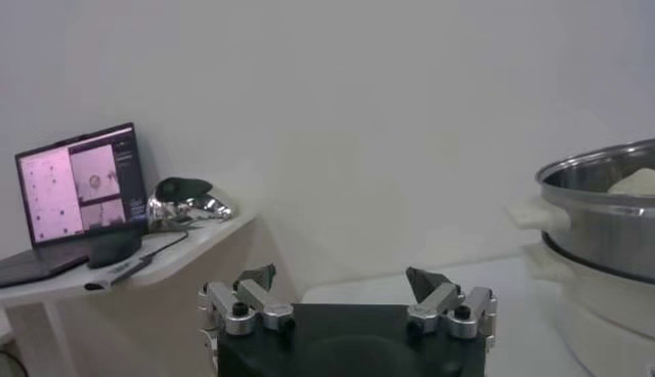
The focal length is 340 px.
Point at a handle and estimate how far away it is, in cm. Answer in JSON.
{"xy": [533, 213], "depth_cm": 34.1}
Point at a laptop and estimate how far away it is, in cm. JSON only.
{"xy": [83, 190], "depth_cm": 78.8}
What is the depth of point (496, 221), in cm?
68.4
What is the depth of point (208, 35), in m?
0.721
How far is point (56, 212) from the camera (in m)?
0.805
